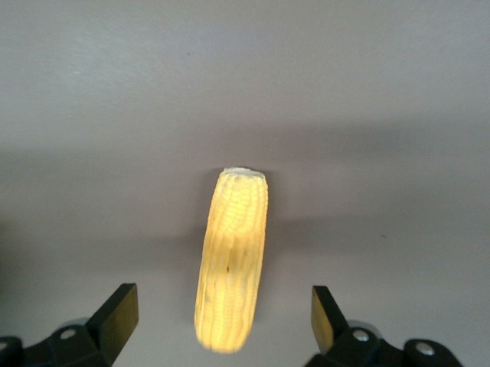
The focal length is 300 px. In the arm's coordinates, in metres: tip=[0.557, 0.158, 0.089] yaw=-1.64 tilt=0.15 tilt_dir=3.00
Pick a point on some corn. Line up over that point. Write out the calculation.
Corn: pixel (230, 271)
Spot straight below the gripper: (231, 250)
Gap right in the picture ≈ -0.002 m
Gap up in the picture ≈ -0.016 m
Picture right, in the arm's axes = (cos(yaw), sin(yaw)) = (cos(-1.64), sin(-1.64)) = (-0.069, -0.998)
Picture up, in the arm's axes = (-sin(yaw), cos(yaw)) = (0.998, -0.069)
Move = gap right * picture right + gap up * picture up = -0.002 * (-0.069, -0.998) + (-0.016) * (0.998, -0.069) = (-0.016, 0.003) m
Target = tip + move = (0.557, 0.158) + (-0.016, 0.003) = (0.541, 0.161) m
Length of the move = sqrt((-0.016)^2 + 0.003^2) = 0.016 m
Lined up already (within 0.02 m)? 0.016 < 0.02, so yes
